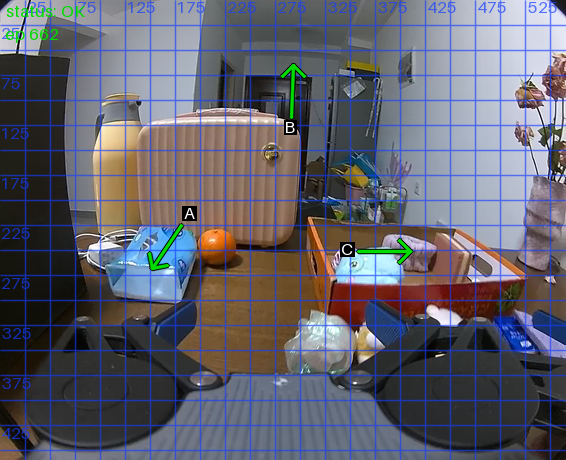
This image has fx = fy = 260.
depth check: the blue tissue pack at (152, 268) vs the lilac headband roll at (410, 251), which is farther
the lilac headband roll
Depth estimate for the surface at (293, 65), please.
about 396.3 cm
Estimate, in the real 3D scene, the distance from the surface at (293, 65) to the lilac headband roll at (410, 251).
about 466.6 cm
